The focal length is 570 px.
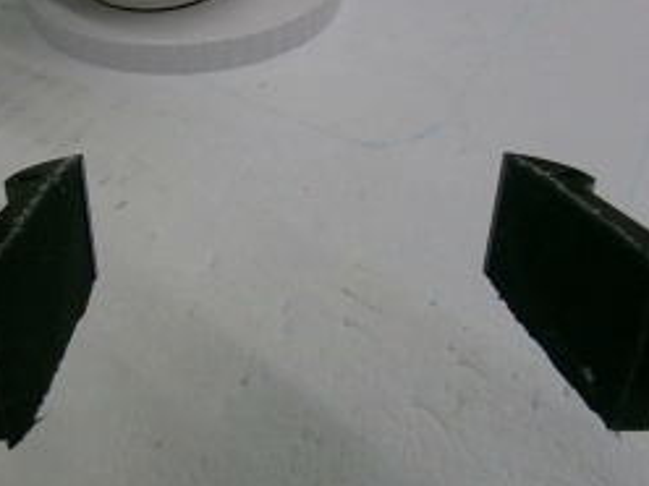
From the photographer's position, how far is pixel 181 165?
205 millimetres

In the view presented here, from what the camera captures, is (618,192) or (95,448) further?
(618,192)

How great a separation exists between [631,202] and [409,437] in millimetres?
126

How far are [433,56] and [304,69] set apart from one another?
0.202 feet

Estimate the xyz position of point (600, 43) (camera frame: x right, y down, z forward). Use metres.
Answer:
(0.131, -0.097, 0.290)

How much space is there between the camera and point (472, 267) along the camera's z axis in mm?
190

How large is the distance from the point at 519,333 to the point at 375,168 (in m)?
0.077

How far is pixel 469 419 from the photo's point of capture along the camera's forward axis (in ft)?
0.515

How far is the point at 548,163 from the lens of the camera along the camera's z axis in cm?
10.7

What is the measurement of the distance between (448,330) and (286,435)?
5.8 centimetres

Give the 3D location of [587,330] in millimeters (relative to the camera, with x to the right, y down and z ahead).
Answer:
(39, 13, 92)

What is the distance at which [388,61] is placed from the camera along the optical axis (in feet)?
0.870

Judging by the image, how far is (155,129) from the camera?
218 millimetres

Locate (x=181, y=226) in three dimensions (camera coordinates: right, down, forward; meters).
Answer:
(-0.048, -0.006, 0.186)

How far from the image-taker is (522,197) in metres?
0.107

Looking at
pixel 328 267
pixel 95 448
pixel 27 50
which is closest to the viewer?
pixel 95 448

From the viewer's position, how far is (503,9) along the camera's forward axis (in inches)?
12.05

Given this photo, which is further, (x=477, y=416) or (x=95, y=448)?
(x=477, y=416)

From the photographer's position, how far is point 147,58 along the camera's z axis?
239mm

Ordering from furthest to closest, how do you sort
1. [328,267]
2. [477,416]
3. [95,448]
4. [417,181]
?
[417,181], [328,267], [477,416], [95,448]

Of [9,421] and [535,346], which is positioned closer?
[9,421]

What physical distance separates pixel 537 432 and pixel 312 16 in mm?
201

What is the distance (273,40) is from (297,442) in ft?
0.596
